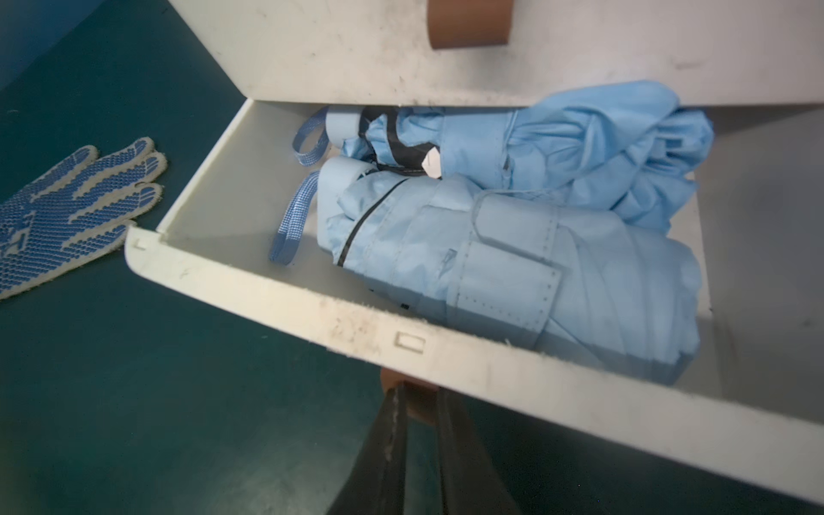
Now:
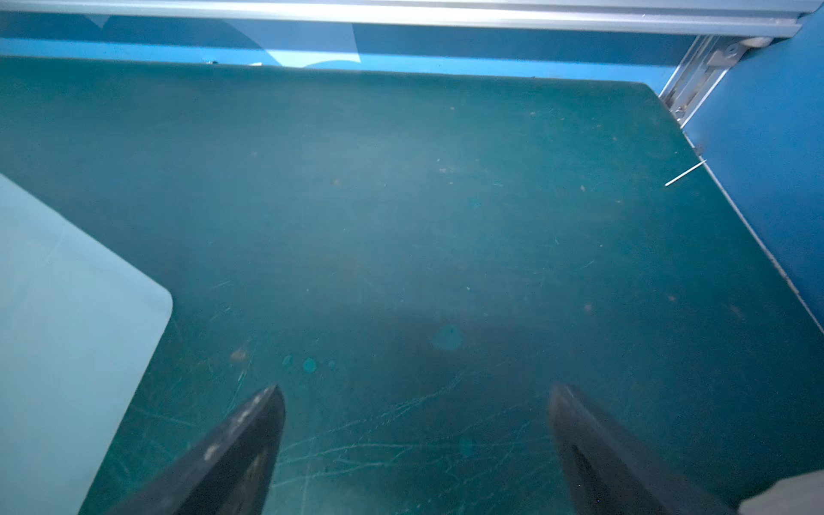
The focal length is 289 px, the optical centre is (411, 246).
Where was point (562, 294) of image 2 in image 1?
out of view
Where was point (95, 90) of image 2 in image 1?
out of view
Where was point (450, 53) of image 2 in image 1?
out of view
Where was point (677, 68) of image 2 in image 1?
out of view
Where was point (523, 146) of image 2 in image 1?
out of view
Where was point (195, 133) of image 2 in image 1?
out of view
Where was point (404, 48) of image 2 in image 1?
out of view
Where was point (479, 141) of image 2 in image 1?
out of view
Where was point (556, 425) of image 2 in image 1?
on the gripper
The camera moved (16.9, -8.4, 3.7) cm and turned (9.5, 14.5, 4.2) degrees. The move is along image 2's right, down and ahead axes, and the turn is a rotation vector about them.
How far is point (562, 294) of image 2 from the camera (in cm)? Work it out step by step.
In image 1: out of view, so can't triangulate
Depth: about 20.3 cm
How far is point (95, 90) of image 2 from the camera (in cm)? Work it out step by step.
In image 1: out of view, so can't triangulate
Depth: about 36.0 cm
